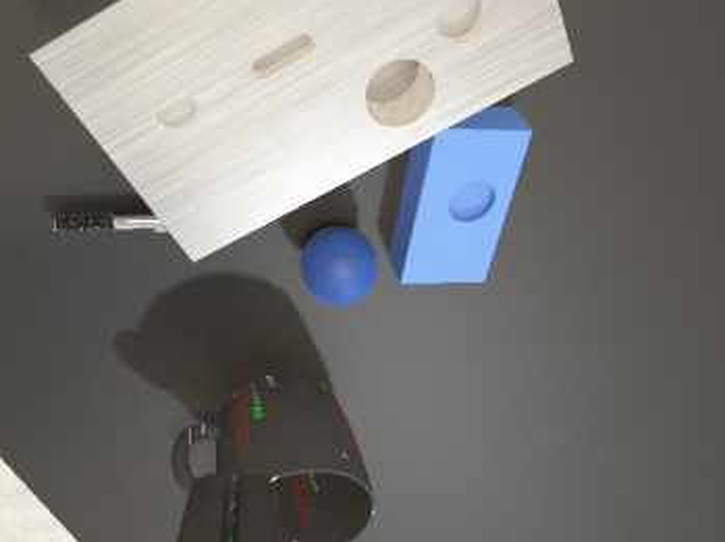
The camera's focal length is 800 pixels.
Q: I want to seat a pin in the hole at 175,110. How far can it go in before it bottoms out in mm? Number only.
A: 3
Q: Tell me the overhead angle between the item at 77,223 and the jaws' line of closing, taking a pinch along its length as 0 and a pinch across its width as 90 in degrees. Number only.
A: 4
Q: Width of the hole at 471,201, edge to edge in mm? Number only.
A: 24
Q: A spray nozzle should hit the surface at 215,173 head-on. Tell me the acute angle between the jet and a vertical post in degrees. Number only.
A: 0
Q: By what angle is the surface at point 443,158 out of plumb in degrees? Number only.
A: 89
